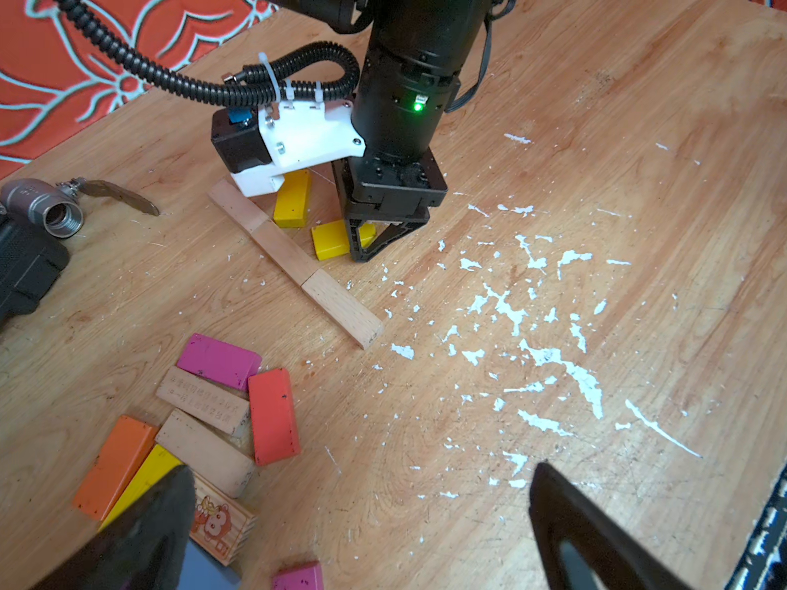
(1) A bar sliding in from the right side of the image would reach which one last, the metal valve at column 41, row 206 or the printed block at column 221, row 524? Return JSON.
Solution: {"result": "the metal valve"}
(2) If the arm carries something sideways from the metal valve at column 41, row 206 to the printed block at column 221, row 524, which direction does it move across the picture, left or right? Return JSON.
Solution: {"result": "right"}
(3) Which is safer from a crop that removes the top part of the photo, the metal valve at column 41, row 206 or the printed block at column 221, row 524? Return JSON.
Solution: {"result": "the printed block"}
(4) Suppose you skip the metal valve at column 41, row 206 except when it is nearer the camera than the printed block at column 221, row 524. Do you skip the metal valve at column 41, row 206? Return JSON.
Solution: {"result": "yes"}
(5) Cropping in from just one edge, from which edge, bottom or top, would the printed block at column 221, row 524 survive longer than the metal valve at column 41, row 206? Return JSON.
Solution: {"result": "top"}
